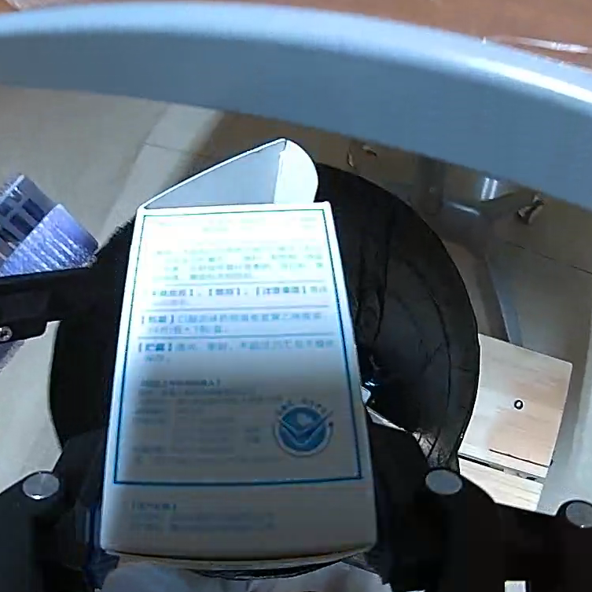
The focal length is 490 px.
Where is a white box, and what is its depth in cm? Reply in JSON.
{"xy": [237, 460], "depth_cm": 7.7}
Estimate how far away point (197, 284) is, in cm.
9.7
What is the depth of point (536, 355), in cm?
41.7
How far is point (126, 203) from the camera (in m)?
1.19
